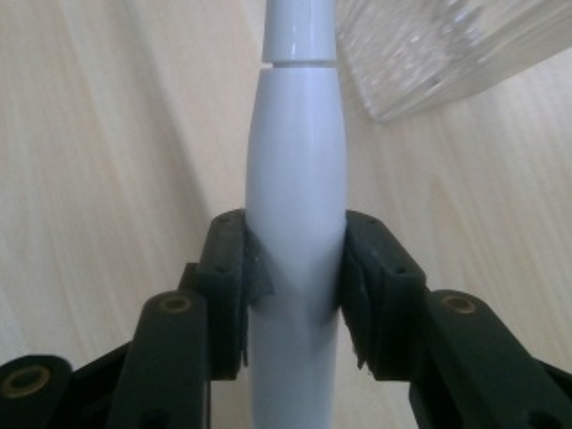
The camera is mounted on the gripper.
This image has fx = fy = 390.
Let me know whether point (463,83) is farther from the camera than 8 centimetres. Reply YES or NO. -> YES
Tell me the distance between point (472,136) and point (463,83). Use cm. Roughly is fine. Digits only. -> 6
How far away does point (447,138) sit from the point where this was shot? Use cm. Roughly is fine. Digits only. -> 21
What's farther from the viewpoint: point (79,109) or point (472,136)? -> point (472,136)
